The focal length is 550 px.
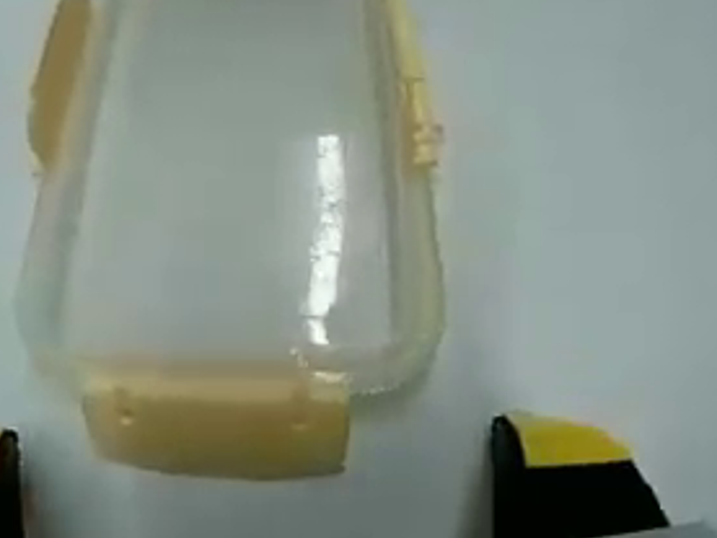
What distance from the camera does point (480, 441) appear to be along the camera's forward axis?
0.137 metres

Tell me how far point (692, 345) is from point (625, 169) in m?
0.061

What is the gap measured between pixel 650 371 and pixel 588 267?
38 mm

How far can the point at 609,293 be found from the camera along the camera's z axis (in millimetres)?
152

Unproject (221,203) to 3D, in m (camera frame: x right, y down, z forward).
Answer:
(-0.038, -0.018, 0.150)

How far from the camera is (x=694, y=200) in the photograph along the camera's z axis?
164 millimetres

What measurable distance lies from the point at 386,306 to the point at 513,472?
0.059 meters

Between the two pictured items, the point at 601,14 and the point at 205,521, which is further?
the point at 601,14

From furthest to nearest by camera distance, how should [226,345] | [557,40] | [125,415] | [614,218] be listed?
1. [557,40]
2. [614,218]
3. [226,345]
4. [125,415]

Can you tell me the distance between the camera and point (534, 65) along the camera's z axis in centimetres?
17.4

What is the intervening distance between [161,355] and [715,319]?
169mm

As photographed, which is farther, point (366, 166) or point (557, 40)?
point (557, 40)

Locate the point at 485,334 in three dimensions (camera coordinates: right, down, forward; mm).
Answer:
(34, 18, 145)

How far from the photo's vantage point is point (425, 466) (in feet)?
0.439

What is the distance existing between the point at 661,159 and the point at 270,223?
13.4 cm

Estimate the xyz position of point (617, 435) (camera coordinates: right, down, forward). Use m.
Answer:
(0.075, 0.049, 0.139)

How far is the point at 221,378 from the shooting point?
130mm

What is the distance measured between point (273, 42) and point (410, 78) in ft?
0.162

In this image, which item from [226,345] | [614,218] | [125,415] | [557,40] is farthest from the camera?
[557,40]

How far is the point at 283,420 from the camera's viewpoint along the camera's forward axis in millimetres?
118

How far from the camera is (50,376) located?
0.428 feet

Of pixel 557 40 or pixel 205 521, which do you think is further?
pixel 557 40

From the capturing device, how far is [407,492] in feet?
0.431
